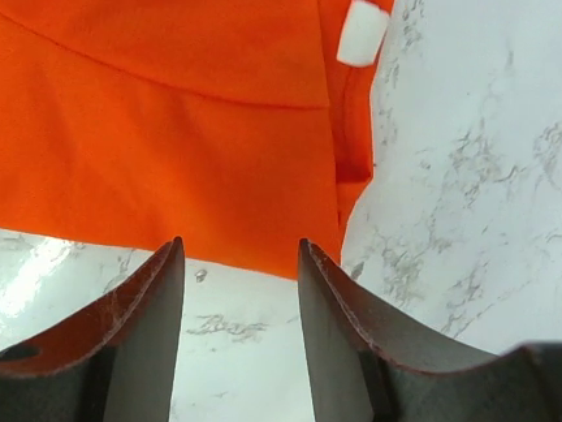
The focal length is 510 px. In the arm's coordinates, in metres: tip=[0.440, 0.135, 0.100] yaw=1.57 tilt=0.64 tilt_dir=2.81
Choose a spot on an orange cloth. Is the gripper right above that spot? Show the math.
Orange cloth: at (85, 55)
Going straight down, the gripper lands at: (198, 185)
Error right in the picture ~ -0.043 m
Error up in the picture ~ 0.056 m
Picture right, in the arm's axes = (cos(yaw), sin(yaw)) = (cos(1.57), sin(1.57)) = (0.001, 1.000)
Picture up, in the arm's axes = (-sin(yaw), cos(yaw)) = (-1.000, 0.001)
Move = error right * picture right + error up * picture up = -0.043 * (0.001, 1.000) + 0.056 * (-1.000, 0.001) = (-0.056, -0.043) m
Target = tip + move = (0.440, 0.135) + (-0.056, -0.043) = (0.384, 0.092) m
Length of the move = sqrt((-0.056)**2 + (-0.043)**2) = 0.071 m
Lined up (within 0.02 m)? 0.071 >= 0.02, so no
